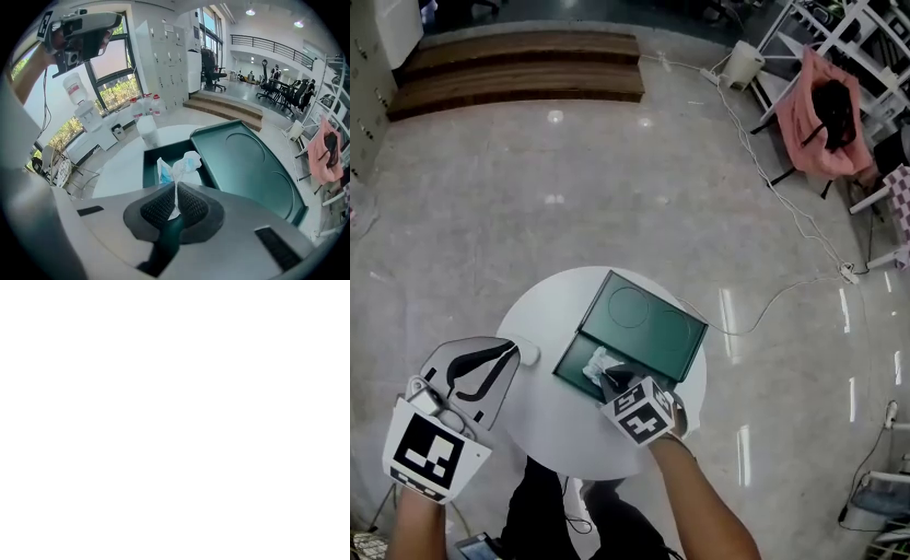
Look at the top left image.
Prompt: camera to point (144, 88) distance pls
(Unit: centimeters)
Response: roughly 224.5 cm

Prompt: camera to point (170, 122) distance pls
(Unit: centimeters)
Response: roughly 221.0 cm

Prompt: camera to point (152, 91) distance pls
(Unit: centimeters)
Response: roughly 206.0 cm

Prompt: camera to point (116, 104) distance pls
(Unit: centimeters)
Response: roughly 209.2 cm

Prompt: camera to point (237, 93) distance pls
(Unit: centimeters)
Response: roughly 246.0 cm

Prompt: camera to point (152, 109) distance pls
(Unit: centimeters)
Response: roughly 206.2 cm

